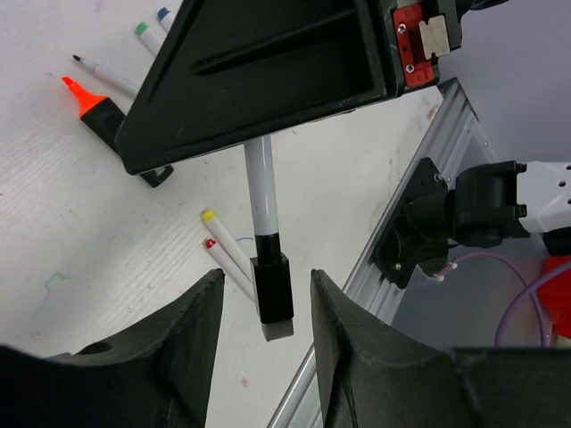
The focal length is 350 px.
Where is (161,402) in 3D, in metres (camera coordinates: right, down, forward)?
(-0.028, 0.040, 0.074)

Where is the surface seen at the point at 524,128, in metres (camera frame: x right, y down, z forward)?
(0.415, -0.157, 0.612)

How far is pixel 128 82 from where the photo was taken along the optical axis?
0.279 meters

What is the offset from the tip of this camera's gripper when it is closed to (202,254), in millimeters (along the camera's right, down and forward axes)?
(-71, 9, 160)

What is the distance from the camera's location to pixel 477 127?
0.639 meters

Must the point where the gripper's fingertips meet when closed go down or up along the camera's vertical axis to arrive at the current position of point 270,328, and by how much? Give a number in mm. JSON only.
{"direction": "down", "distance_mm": 18}

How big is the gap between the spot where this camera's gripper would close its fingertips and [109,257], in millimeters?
174

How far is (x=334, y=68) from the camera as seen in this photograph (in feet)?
0.303

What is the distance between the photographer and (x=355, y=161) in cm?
44.1

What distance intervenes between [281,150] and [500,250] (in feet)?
1.629

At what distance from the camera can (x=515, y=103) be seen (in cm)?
59.1

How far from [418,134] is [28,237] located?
19.69 inches

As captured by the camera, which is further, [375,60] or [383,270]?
[383,270]

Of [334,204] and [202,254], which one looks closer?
[202,254]

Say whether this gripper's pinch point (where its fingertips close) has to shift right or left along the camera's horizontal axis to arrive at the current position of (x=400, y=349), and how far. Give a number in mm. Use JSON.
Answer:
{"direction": "right", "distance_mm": 31}

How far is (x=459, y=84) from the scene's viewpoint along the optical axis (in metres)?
0.617

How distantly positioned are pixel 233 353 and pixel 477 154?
555 millimetres

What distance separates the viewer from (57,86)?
254 mm

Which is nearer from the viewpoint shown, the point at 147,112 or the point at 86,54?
the point at 147,112

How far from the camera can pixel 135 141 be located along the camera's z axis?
0.104m

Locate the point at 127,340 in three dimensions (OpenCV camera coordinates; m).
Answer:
(-0.038, 0.028, 0.080)

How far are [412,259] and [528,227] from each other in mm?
141

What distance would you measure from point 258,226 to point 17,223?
20.2 centimetres

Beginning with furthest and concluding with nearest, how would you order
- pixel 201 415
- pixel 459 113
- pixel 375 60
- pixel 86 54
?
pixel 459 113
pixel 86 54
pixel 201 415
pixel 375 60

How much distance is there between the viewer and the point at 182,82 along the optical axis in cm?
9.8

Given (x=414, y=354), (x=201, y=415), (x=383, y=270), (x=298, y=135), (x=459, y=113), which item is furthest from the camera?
(x=459, y=113)

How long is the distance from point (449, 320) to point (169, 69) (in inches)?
21.21
